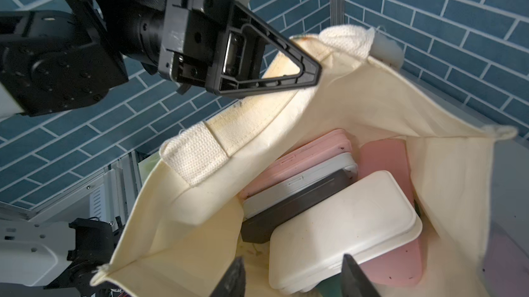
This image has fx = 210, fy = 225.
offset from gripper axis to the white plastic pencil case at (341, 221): right: 6.8 cm / down: 11.4 cm
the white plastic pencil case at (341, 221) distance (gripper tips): 18.8 cm
